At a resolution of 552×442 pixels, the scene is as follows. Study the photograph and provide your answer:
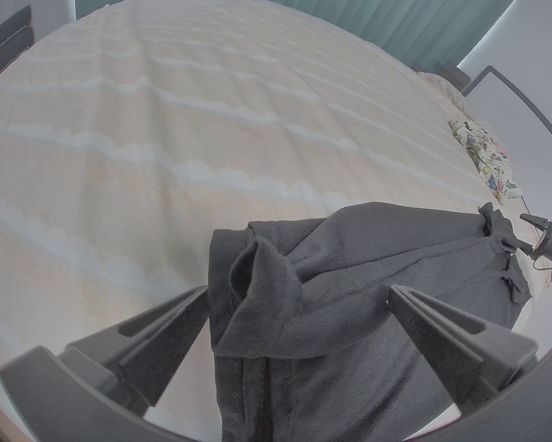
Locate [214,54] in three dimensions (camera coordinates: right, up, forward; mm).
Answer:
(-93, 222, 196)

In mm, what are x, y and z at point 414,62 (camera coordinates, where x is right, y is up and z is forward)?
(1155, 1341, 990)

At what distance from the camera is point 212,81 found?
0.170 m

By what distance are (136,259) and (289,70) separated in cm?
29.3

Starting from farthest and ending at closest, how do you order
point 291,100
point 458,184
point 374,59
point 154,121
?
point 374,59, point 458,184, point 291,100, point 154,121

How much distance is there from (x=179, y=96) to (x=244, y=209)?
13.3cm

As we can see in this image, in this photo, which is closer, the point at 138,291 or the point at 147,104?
the point at 138,291

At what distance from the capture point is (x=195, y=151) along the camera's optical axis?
0.433 feet

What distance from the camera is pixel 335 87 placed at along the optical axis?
247 mm

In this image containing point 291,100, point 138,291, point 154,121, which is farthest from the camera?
point 291,100

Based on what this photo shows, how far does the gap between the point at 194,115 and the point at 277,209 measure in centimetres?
11.2

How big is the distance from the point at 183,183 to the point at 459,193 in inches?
16.04

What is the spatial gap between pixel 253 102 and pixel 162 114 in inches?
3.53

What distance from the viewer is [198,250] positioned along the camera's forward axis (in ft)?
0.354

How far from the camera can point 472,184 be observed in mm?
288

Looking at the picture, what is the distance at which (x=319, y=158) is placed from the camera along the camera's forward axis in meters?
0.165

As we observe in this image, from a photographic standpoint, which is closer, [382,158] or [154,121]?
[154,121]

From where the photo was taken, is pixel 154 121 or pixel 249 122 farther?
pixel 249 122

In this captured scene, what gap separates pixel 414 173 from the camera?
0.210m

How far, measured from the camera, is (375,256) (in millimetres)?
113

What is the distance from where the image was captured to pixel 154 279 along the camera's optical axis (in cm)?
9.5

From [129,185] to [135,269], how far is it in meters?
0.055

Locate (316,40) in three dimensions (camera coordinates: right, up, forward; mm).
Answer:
(97, 486, 365)
